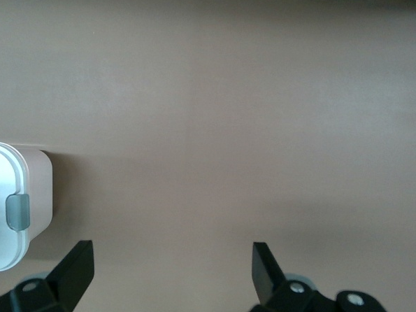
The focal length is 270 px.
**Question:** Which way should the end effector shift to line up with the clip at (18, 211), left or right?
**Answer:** left

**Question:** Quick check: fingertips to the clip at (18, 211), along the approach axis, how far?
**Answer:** approx. 31.1 cm

